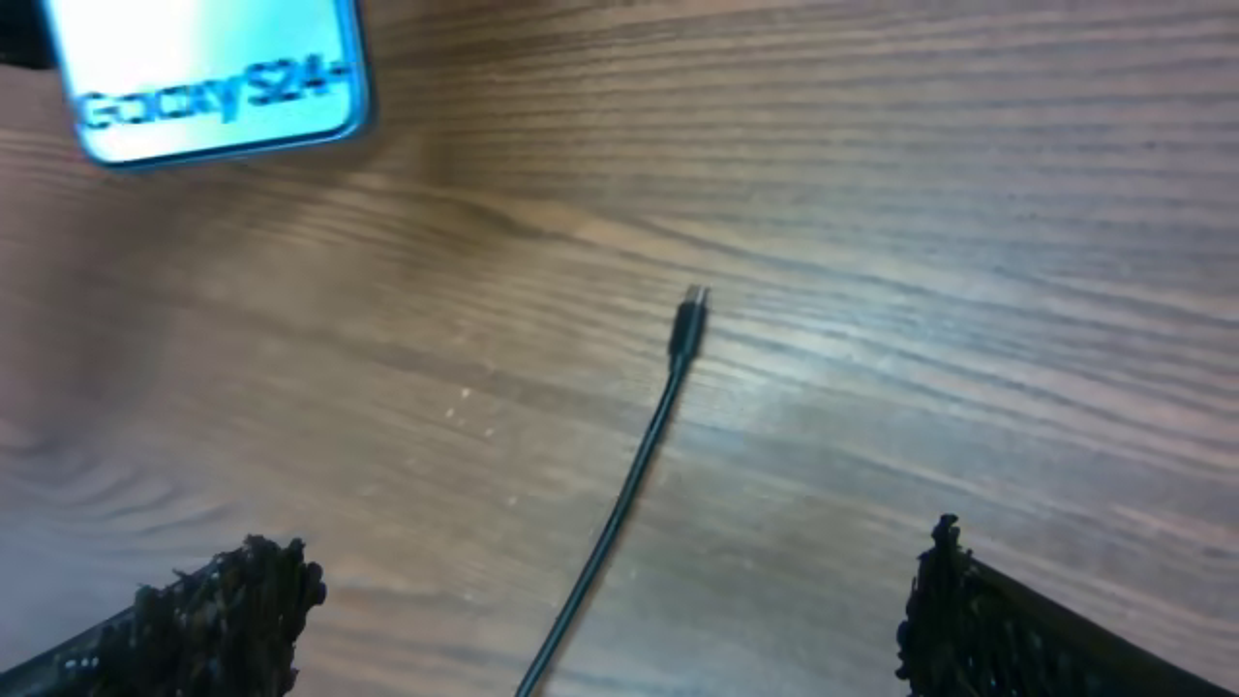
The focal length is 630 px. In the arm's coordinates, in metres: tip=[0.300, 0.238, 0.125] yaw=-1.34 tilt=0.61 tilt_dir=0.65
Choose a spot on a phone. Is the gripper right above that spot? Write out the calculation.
Phone: pixel (204, 78)
Spot straight below the gripper: (718, 489)
Gap right in the image ≈ -0.101 m
Gap up in the image ≈ 0.100 m
Image right, in the arm's axes = (cos(yaw), sin(yaw)) = (cos(-1.34), sin(-1.34)) = (0.229, -0.973)
Image up, in the arm's axes = (-sin(yaw), cos(yaw)) = (0.973, 0.229)
Move = gap right * image right + gap up * image up = -0.101 * (0.229, -0.973) + 0.100 * (0.973, 0.229) = (0.074, 0.121) m
Goal = tip + move = (0.300, 0.238) + (0.074, 0.121) = (0.374, 0.359) m
Length of the move = sqrt(0.074^2 + 0.121^2) = 0.142 m
Lined up (within 0.02 m)? 0.142 >= 0.02, so no
